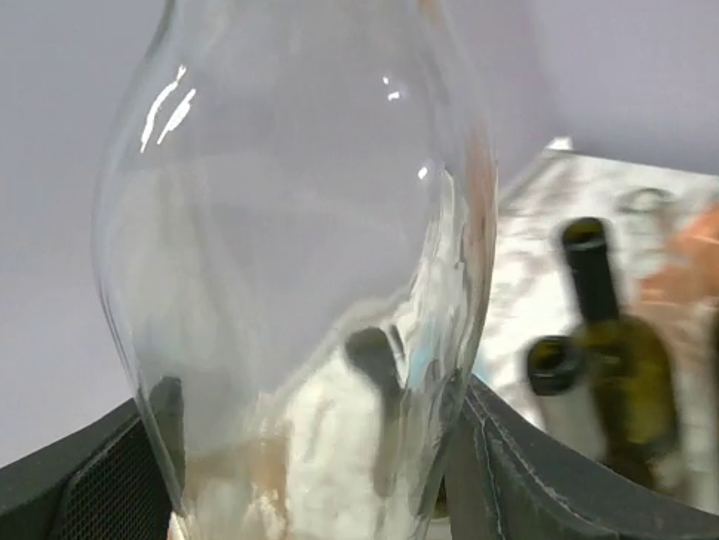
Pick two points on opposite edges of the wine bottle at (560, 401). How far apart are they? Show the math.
Physical span: about 2.4 cm
Opposite edges: (539, 407), (591, 394)
Span in the image = sqrt((591 - 539)^2 + (407 - 394)^2) = 54 px
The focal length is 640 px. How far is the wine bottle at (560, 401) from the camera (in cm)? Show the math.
Distance = focal length * physical span / span in the image = 640 * 2.4 / 54 = 28.4 cm
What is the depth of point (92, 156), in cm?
61.0
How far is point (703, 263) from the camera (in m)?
0.60
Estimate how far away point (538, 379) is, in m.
0.29
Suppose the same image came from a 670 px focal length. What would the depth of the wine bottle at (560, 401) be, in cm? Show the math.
Distance = focal length * physical span / span in the image = 670 * 2.4 / 54 = 29.8 cm
